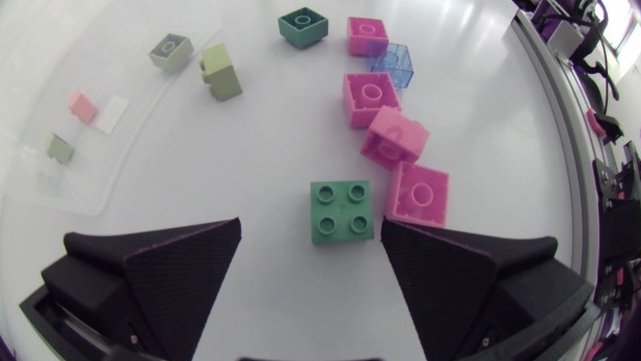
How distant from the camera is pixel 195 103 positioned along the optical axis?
0.161 m

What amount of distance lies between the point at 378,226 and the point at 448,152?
2.95 inches

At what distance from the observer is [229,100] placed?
0.531ft

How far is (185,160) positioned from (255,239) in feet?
0.248

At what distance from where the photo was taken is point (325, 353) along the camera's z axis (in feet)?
0.361

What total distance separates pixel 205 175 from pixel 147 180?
0.052m

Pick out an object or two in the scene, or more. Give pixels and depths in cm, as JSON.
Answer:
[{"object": "green brick", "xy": [343, 209], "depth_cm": 11.8}, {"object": "red brick", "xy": [417, 194], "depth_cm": 12.5}]

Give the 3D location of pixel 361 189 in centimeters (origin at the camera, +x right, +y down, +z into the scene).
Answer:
(2.1, 0.5, 12.1)

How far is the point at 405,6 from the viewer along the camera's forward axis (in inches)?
8.30

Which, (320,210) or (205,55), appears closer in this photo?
(320,210)

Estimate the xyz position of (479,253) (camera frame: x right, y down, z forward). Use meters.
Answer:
(0.040, 0.019, 0.048)

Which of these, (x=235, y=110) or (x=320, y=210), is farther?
(x=235, y=110)

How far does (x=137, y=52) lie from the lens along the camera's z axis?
0.618 feet

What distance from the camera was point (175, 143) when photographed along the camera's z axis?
15.0cm

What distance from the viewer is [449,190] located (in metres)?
0.142

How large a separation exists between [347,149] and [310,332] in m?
0.115

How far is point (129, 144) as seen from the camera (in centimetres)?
14.9

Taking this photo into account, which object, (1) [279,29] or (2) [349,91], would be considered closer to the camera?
(2) [349,91]
